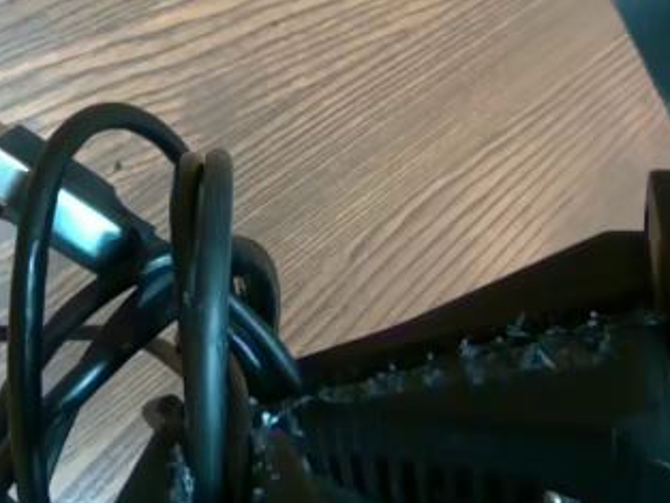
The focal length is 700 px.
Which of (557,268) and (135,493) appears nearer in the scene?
(135,493)

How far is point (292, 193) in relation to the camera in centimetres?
38.2

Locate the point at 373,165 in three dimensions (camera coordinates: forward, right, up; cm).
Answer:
(42.3, 2.1, 5.2)

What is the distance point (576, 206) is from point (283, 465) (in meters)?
0.51

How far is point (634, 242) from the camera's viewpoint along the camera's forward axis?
0.409 feet

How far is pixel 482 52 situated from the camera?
1.636ft

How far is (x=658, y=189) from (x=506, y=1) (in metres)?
0.43

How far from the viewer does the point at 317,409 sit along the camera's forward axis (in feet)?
0.42

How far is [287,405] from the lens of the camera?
0.13 metres

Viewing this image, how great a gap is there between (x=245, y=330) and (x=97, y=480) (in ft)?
0.71

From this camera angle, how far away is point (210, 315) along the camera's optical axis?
0.09 metres

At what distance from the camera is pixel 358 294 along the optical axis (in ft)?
1.34

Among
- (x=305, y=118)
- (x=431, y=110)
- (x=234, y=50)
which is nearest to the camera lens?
(x=234, y=50)

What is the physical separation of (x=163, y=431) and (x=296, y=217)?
0.30m

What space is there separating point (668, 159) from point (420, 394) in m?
0.61

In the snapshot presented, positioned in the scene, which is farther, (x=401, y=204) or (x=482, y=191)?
(x=482, y=191)

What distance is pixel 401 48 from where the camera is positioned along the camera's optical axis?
0.45 meters

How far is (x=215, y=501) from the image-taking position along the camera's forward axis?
85 millimetres

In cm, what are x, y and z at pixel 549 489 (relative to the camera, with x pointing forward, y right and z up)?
(10.7, 3.0, -3.4)

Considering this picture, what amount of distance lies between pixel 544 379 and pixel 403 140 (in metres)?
0.35

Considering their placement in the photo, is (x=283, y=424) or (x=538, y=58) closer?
(x=283, y=424)

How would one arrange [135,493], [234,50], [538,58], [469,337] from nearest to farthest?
[135,493] → [469,337] → [234,50] → [538,58]

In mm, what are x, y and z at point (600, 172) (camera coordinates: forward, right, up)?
(582, 206, 64)
